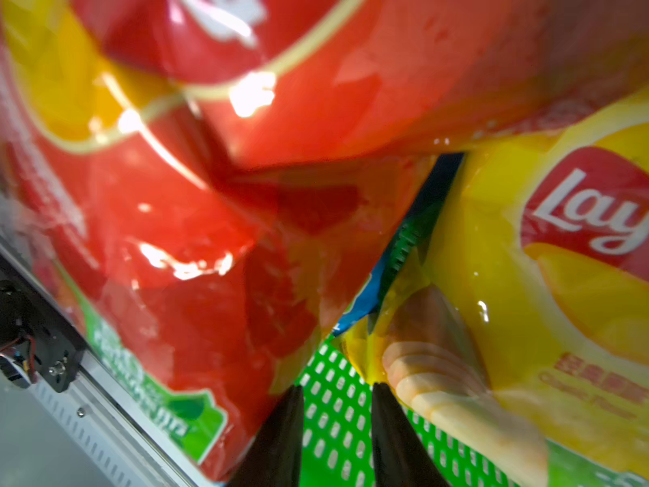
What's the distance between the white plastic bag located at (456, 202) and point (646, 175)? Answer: White plastic bag not visible.
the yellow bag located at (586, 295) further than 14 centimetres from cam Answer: No.
